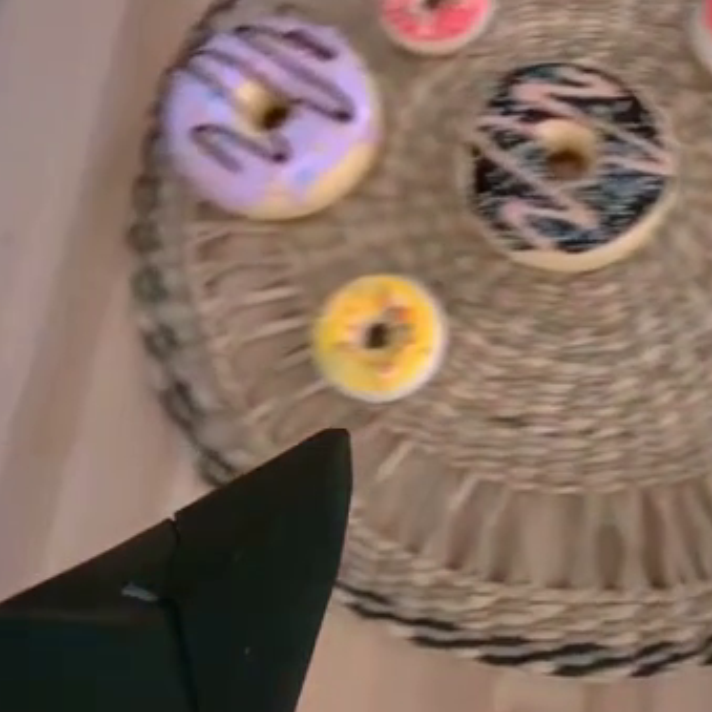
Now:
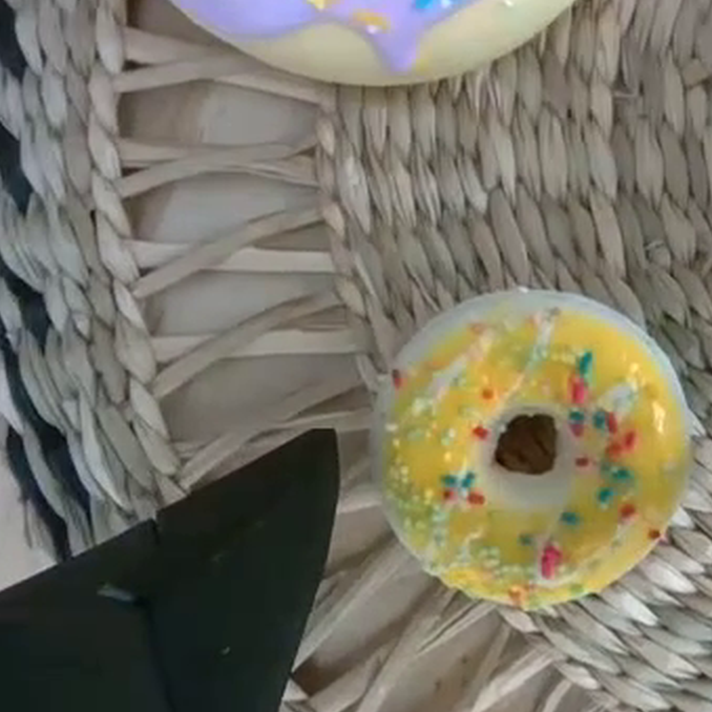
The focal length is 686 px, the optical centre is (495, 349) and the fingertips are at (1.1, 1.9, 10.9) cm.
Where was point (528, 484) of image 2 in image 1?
[377, 350]
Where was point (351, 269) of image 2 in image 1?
[300, 292]
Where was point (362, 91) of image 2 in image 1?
[292, 222]
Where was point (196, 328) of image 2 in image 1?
[239, 329]
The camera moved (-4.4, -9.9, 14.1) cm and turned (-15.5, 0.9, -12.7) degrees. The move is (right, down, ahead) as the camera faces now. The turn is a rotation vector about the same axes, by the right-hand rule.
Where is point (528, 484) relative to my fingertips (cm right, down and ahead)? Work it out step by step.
In image 1: (377, 350)
Lens distortion: small
Without the rotation = (377, 350) rotated by (15.5, -0.9, 12.7) degrees = (385, 132)
Disparity in y = 132 − 484 = -352 px
Pixels from centre = 132 − 349 = -217 px
Depth = (focal length × move down − pixels from centre × move ahead) ÷ disparity = (686 × (-9.9) − (-217) × 14.1) ÷ (-352) = (-6791.4 − (-3059.7)) ÷ (-352) = -3731.7 ÷ (-352) = 10.6 cm
Right of the camera = (x − centre x) × depth ÷ focal length = (528 − 495) × 10.6 ÷ 686 = 0.5 cm
Down from the camera = (y − centre y) × depth ÷ focal length = (484 − 349) × 10.6 ÷ 686 = 2.1 cm
From the fingertips = (right, down, depth) − fingertips = (0.5, 2.1, 10.6) − (1.1, 1.9, 10.9) = (-0.6, 0.2, -0.3) cm
Is that point where the fingertips would close? yes
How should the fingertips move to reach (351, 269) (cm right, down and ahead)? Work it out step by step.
In image 1: (300, 292)
Lens distortion: small
Without the rotation = (300, 292) rotated by (15.5, -0.9, 12.7) degrees = (314, 49)
Disparity in y = 49 − 269 = -220 px
Pixels from centre = 49 − 349 = -300 px
Depth = (focal length × move down − pixels from centre × move ahead) ÷ disparity = (686 × (-9.9) − (-300) × 14.1) ÷ (-220) = (-6791.4 − (-4230)) ÷ (-220) = -2561.4 ÷ (-220) = 11.6 cm
Right of the camera = (x − centre x) × depth ÷ focal length = (351 − 495) × 11.6 ÷ 686 = -2.4 cm
Down from the camera = (y − centre y) × depth ÷ focal length = (269 − 349) × 11.6 ÷ 686 = -1.4 cm
From the fingertips = (right, down, depth) − fingertips = (-2.4, -1.4, 11.6) − (1.1, 1.9, 10.9) = (-3.5, -3.3, 0.7) cm
Is that point where the fingertips would close? no
